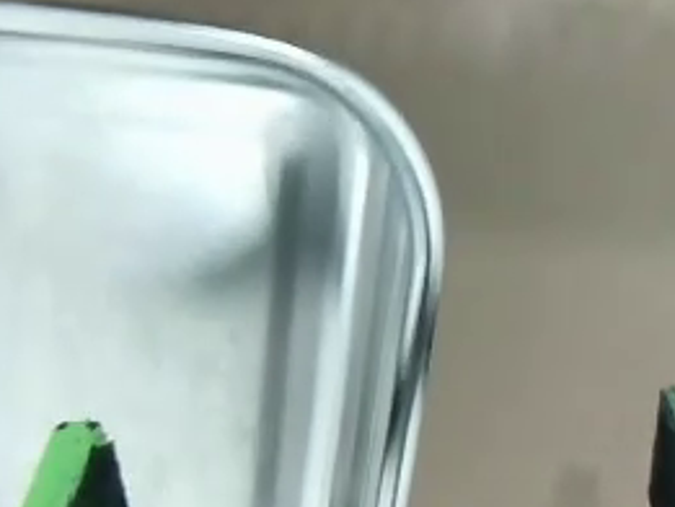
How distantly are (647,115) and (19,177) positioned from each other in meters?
0.124

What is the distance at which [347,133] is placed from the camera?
6.85 inches

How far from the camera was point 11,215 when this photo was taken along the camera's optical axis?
0.611ft

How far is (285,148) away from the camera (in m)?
0.176

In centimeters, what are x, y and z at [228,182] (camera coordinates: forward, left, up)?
(17.9, 2.1, 1.3)

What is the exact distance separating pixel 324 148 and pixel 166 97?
1.25 inches

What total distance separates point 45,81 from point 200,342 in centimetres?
6.0

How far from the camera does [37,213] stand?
18.5 cm

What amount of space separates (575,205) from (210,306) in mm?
74

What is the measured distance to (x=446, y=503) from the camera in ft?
0.633

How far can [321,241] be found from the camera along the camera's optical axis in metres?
0.180

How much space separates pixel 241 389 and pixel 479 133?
0.230 ft

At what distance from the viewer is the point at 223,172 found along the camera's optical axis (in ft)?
0.584

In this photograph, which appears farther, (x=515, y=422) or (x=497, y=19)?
(x=515, y=422)

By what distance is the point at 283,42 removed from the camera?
0.158m

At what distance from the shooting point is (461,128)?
17.3cm

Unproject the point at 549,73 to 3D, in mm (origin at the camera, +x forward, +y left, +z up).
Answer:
(168, -39, 33)

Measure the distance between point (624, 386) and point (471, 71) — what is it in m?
0.071

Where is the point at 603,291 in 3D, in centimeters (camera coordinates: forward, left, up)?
(17.8, -5.2, -0.8)
